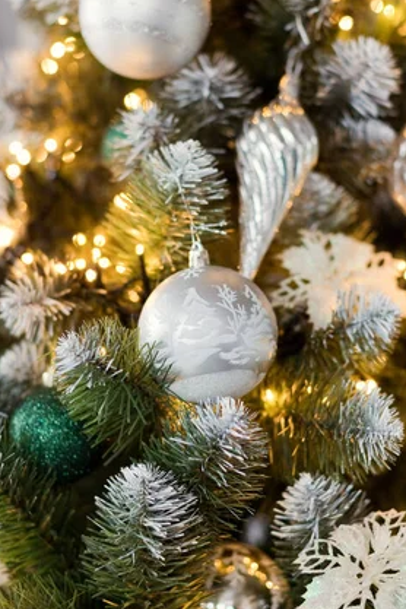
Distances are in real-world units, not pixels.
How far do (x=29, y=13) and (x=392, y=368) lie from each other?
1.44 ft

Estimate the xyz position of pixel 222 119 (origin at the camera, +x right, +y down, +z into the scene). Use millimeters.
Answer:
(16, -148, 685)

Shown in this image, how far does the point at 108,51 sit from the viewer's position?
2.06 feet

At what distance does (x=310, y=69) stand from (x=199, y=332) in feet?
0.99

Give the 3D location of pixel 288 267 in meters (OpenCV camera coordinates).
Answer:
(0.06, -0.03, 0.64)

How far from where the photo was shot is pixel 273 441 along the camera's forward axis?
1.95 ft

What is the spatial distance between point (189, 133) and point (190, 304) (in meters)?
0.21

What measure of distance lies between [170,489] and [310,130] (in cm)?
30

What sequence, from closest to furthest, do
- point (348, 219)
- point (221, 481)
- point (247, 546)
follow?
point (221, 481) → point (247, 546) → point (348, 219)

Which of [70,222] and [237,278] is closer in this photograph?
[237,278]

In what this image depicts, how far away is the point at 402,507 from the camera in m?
0.70

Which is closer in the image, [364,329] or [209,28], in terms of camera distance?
[364,329]

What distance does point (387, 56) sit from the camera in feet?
2.20

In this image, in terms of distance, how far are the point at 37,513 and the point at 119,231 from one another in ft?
0.67

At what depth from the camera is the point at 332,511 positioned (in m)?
0.53

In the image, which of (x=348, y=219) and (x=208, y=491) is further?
(x=348, y=219)

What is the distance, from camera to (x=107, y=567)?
1.63 ft

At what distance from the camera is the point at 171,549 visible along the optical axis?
19.2 inches

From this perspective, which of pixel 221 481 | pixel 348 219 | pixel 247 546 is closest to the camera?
pixel 221 481

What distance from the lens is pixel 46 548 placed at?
1.85 feet

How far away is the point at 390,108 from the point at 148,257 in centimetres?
27

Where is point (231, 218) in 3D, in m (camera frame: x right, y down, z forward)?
(0.02, -0.07, 0.70)

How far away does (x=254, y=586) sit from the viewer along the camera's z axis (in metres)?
0.56
